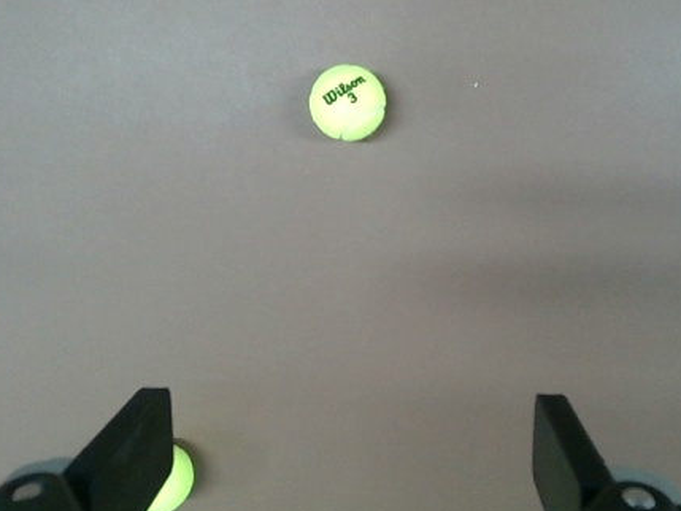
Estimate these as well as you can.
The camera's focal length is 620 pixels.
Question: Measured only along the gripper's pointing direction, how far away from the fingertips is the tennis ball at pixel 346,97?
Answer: Around 15.1 inches to go.

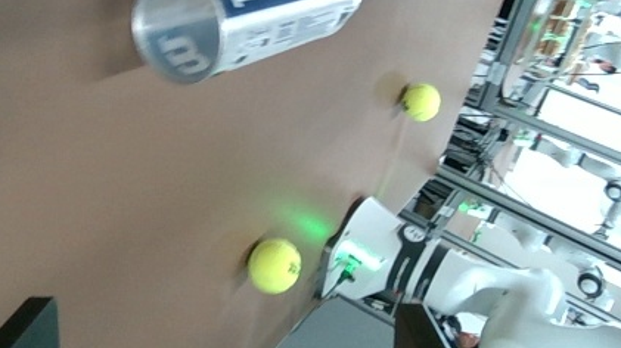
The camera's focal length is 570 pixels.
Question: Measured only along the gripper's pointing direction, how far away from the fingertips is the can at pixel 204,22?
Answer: Around 8.8 inches to go.

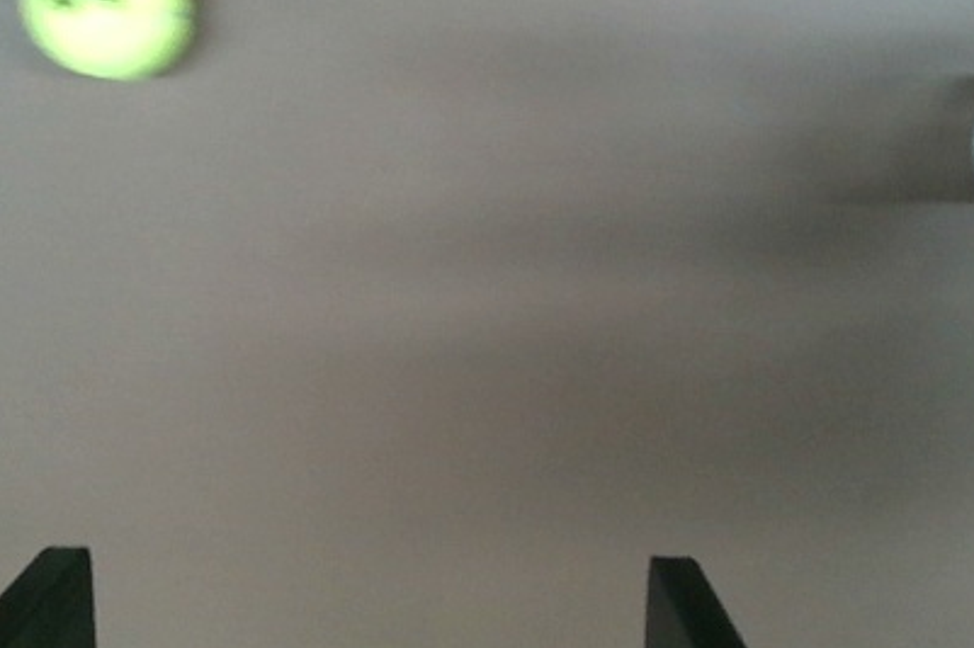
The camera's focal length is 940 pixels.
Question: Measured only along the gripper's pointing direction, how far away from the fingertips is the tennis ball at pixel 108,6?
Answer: Around 10.7 inches to go.

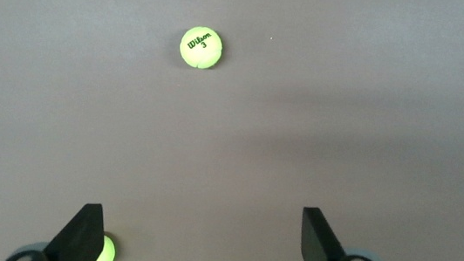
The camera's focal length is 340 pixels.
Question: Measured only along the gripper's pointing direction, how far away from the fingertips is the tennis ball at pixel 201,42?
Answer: Around 15.1 inches to go.

